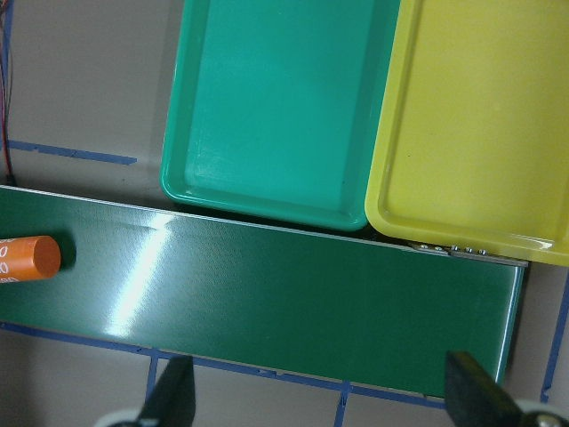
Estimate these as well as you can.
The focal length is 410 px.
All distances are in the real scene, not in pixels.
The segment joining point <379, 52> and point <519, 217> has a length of 25.3 centimeters.
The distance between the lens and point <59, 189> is 52.5 centimeters.
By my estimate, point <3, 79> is 52.0 centimeters from the camera.
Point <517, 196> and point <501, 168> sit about 3.7 centimeters from each other.
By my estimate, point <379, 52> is 47.9 centimeters from the camera.
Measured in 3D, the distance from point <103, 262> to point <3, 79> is 28.4 centimeters.
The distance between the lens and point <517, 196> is 48.0 centimeters.
